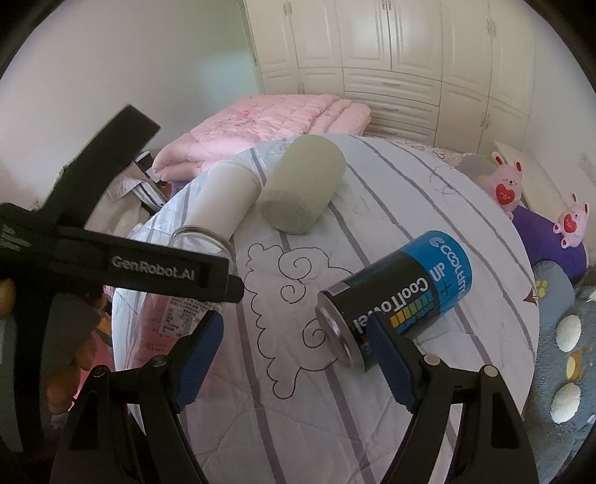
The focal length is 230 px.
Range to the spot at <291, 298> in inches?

approximately 8 inches

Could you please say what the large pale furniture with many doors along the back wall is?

It is a set of white built-in wardrobes or cabinets.

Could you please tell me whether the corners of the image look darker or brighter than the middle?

Darker

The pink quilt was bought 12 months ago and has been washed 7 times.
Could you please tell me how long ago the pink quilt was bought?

12 months ago

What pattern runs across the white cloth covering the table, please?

Grey stripes

